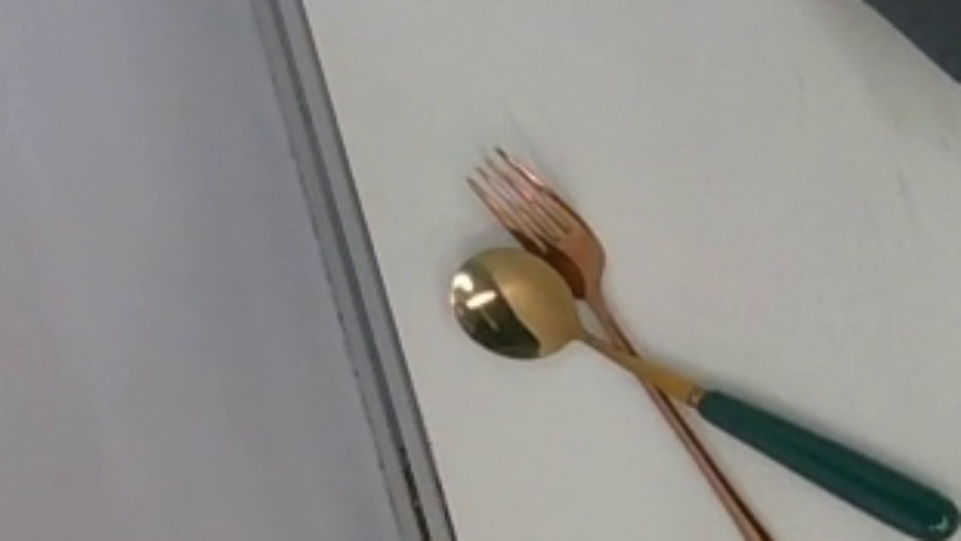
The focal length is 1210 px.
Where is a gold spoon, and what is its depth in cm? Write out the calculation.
Pixel: (517, 307)
Edges: (458, 275), (955, 524)
Size in pixels = √((955 − 458)² + (524 − 275)²) = 556 px
Real size ≈ 18.1 cm
Depth = focal length × real size ÷ size in pixels = 1210 × 18.1 ÷ 556 = 39.4 cm
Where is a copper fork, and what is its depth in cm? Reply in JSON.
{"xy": [517, 193], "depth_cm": 44.7}
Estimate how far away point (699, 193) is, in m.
0.400
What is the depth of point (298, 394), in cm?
54.0
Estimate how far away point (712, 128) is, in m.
0.394
